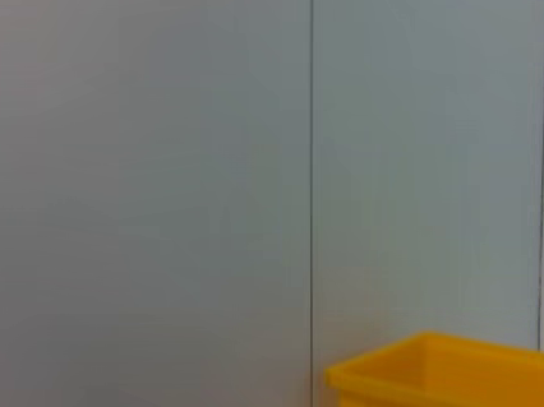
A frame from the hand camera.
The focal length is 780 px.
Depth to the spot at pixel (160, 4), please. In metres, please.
around 0.443 metres

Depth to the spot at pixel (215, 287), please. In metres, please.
around 0.486 metres

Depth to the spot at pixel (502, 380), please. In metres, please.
around 0.590 metres

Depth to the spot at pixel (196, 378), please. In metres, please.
around 0.478 metres

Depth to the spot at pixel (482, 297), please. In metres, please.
around 0.762 metres

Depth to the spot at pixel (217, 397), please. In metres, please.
around 0.493 metres

